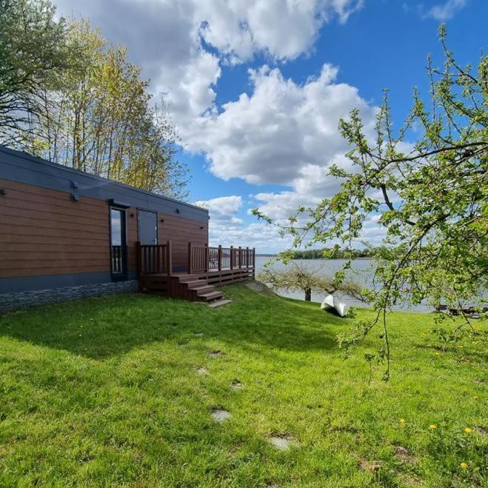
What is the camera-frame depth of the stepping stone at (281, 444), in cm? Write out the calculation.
Opposite edges: (270, 442), (296, 443)
Actual span across the view ≈ 20.9 cm
Apparent span = √((296 − 270)² + (443 − 442)²) = 26 px
Focal length ≈ 310 px
Depth = focal length × actual span ÷ apparent span = 310 × 20.9 ÷ 26 = 249.2 cm
